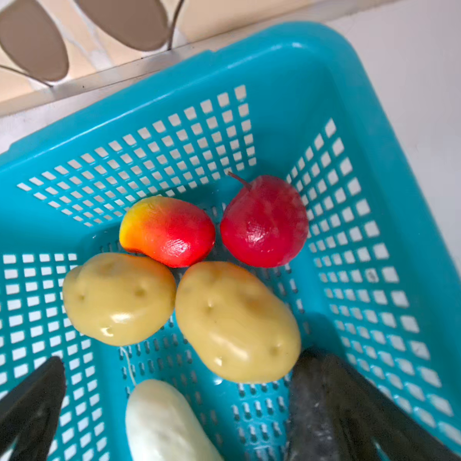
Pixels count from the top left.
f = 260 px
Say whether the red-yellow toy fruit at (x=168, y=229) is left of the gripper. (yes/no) yes
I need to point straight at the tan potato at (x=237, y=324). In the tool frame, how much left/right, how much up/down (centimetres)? right 2.9 cm, down 4.2 cm
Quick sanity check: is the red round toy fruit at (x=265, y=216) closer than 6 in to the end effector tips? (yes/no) yes
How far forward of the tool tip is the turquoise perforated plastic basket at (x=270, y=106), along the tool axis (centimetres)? about 11.3 cm
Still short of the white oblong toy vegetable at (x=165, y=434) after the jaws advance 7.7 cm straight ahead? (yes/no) no
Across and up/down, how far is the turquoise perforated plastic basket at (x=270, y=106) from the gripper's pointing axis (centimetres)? right 5.0 cm, up 7.6 cm
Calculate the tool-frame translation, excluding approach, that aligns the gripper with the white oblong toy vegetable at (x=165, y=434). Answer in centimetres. left 1.8 cm, down 11.0 cm
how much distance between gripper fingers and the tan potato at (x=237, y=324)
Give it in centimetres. about 7.9 cm
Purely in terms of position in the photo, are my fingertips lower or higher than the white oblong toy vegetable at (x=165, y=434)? higher
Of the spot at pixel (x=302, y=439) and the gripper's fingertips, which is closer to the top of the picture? the gripper's fingertips
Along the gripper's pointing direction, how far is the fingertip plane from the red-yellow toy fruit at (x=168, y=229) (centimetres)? about 11.0 cm
